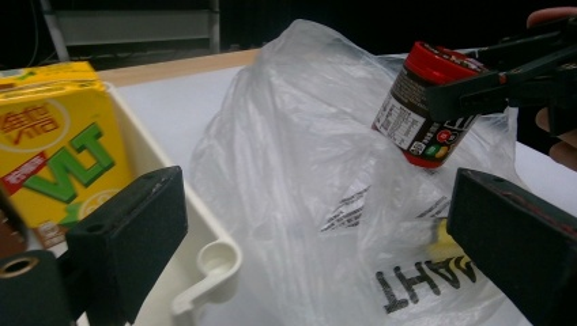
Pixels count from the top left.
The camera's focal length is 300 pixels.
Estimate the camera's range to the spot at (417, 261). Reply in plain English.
The distance from the camera to the spot at (417, 261) is 20.7 cm.
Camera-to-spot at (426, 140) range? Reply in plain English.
From the viewpoint of this photo, the spot at (426, 140) is 20.6 cm away.
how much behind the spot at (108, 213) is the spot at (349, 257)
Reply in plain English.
Subtracting the depth of the spot at (108, 213) from that of the spot at (349, 257) gives 10.7 cm.
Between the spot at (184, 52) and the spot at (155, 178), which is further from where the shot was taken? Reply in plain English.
Of the spot at (155, 178) and the spot at (184, 52), the one farther from the camera is the spot at (184, 52).
